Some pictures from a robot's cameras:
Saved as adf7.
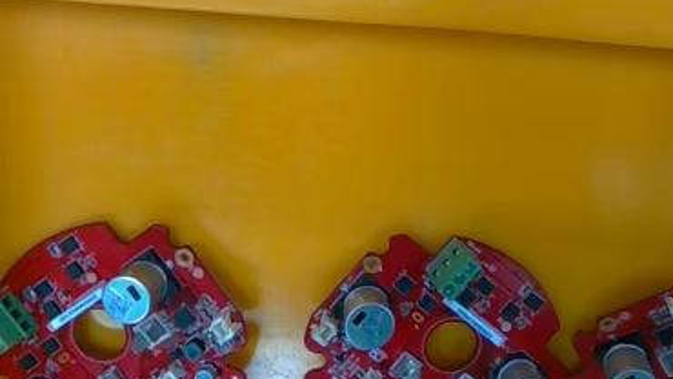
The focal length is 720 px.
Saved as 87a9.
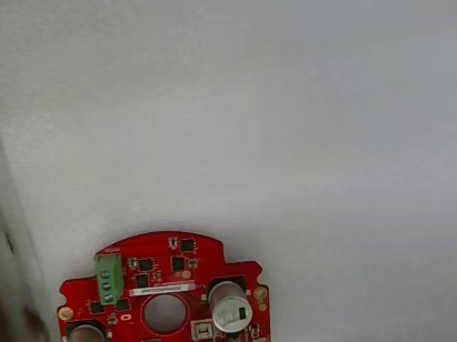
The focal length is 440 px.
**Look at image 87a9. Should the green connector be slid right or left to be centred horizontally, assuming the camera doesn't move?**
right

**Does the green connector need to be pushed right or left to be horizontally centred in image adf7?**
left

